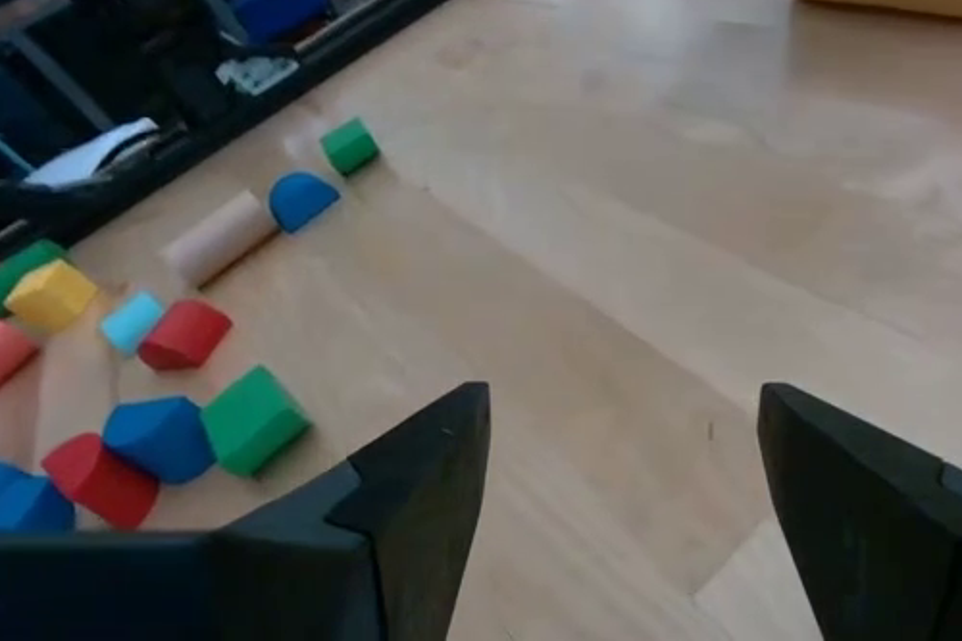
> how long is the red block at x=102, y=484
About 4.2 cm, I think.
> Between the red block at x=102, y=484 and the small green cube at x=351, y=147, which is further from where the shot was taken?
The small green cube lies farther out.
